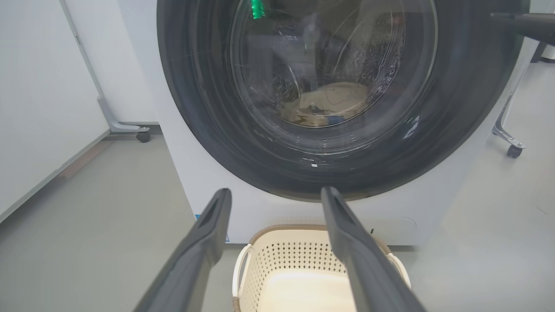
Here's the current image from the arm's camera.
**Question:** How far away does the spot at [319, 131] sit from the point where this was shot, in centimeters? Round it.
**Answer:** ~40 cm.

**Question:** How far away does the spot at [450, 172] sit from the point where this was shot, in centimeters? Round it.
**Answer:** ~41 cm.

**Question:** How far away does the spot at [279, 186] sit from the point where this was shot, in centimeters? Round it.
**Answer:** ~42 cm.

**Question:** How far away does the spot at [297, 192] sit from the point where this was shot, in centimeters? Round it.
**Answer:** ~42 cm.

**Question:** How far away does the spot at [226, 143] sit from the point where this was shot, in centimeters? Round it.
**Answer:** ~38 cm.

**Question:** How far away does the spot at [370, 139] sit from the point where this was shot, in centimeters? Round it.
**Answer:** ~39 cm.

